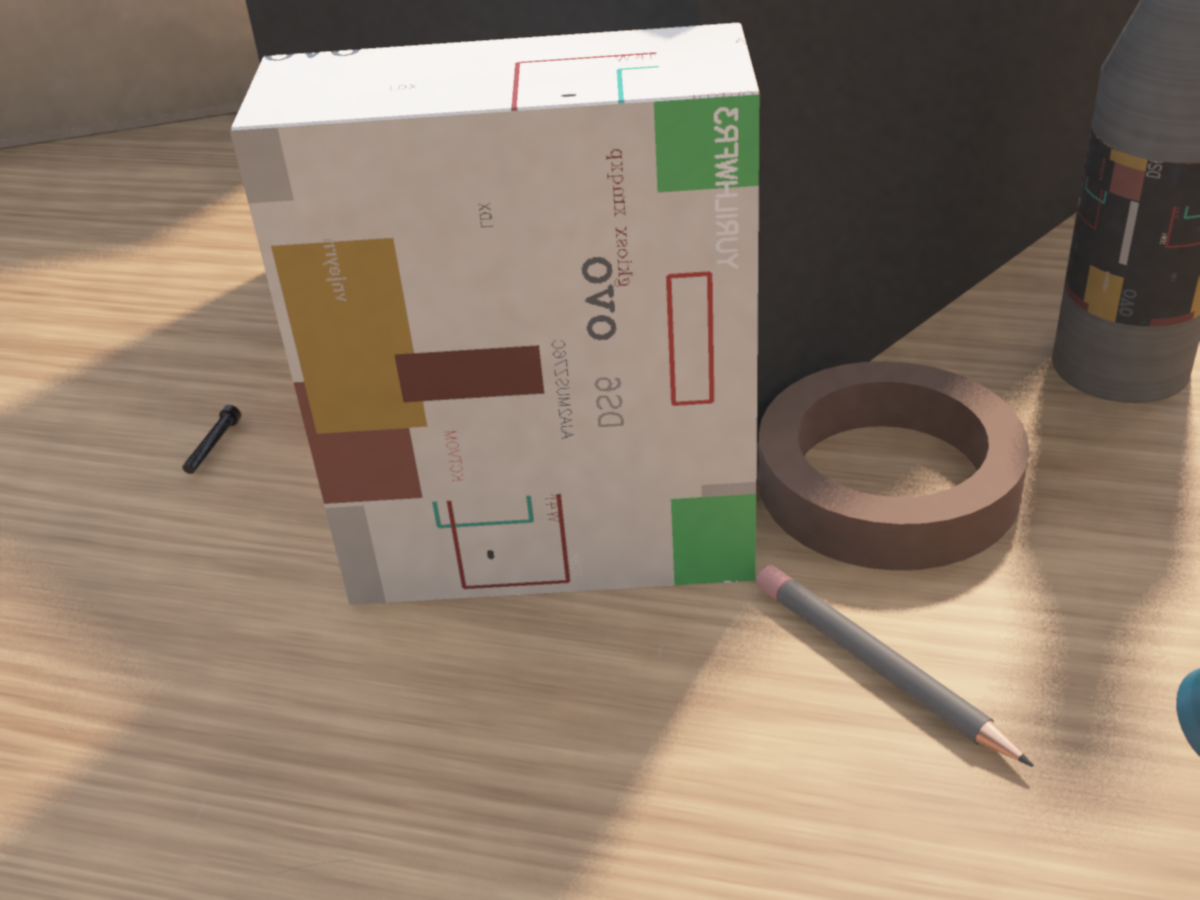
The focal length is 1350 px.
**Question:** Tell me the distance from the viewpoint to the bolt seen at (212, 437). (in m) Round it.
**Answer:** about 0.60 m

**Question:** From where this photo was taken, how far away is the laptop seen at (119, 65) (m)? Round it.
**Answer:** about 0.85 m

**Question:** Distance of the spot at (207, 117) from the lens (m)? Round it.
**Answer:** about 0.90 m

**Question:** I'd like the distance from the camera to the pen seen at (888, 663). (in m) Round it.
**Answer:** about 0.47 m

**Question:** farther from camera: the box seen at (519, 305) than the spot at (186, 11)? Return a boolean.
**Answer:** false

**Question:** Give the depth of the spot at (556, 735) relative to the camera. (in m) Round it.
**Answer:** about 0.47 m

